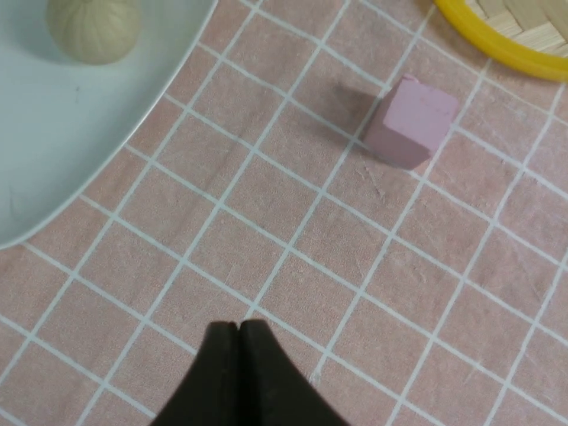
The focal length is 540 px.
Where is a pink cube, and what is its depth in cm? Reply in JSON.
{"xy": [413, 117], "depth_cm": 30.2}
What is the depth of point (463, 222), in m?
0.328
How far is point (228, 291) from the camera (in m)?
0.313
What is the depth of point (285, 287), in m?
0.316
